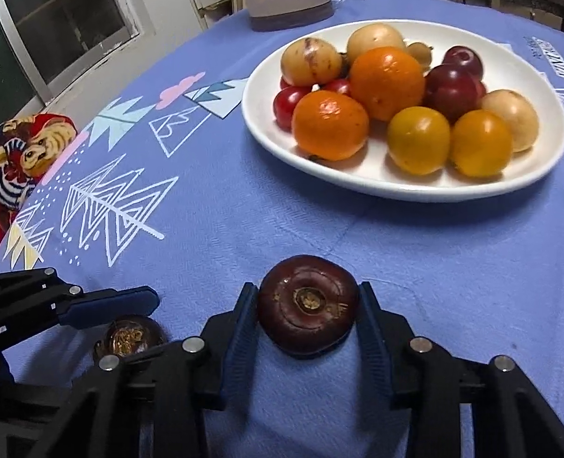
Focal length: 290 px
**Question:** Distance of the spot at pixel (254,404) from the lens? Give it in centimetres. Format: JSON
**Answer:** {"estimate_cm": 11.3}

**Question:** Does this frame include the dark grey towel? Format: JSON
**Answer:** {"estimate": false}

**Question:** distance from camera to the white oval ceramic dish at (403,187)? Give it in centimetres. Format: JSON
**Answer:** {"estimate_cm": 11.7}

